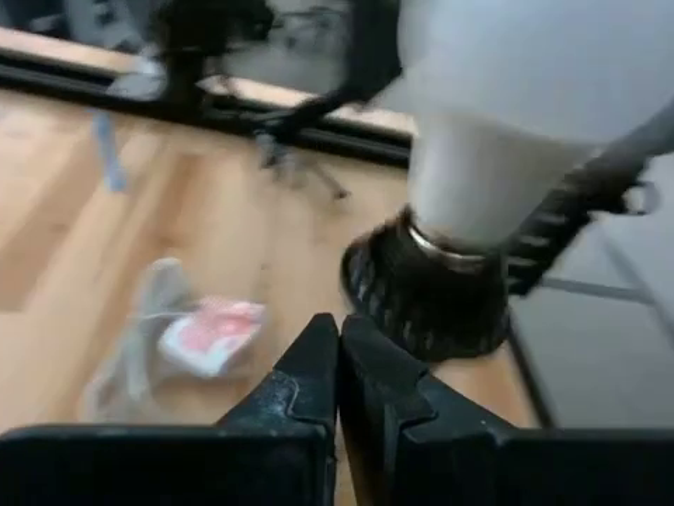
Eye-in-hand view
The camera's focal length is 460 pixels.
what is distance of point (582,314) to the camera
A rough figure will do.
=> Maybe 72 in.
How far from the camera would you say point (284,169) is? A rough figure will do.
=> I'd estimate 22 in.
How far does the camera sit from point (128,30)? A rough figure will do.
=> Depth: 61 in.
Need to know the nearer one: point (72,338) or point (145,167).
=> Point (72,338) is nearer the lens.
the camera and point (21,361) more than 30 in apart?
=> No.
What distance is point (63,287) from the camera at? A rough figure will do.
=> Estimated at 14 in.
